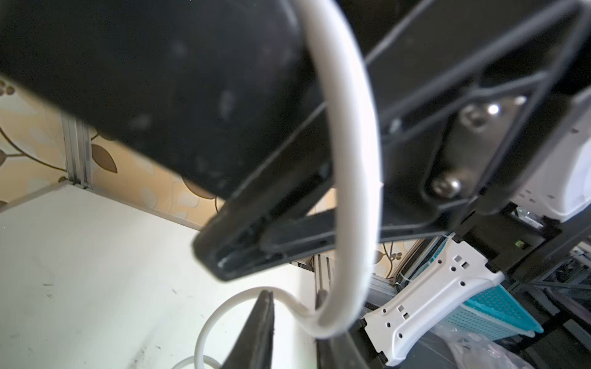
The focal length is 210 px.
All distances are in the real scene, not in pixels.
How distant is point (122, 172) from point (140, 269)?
1.040 feet

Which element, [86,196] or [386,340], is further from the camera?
[86,196]

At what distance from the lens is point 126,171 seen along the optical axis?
59.9 cm

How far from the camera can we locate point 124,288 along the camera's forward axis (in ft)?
1.282

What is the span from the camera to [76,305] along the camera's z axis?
0.345 meters

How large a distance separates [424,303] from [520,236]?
0.445 feet

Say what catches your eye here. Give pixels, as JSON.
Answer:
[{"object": "cord", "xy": [355, 160]}]

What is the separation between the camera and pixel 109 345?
320 mm

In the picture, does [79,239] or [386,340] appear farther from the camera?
[79,239]

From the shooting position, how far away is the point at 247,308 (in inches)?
17.53

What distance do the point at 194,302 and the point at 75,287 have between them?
198 mm

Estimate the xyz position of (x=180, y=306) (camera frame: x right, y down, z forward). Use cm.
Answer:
(-22.2, 22.4, 40.1)

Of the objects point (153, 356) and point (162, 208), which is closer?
point (153, 356)

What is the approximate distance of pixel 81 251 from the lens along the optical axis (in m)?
0.417

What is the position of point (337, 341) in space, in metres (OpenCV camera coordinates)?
(0.013, 0.045, 0.063)

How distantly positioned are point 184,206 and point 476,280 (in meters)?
0.678

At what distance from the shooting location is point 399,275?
67.1cm

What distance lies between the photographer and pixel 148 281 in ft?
1.368
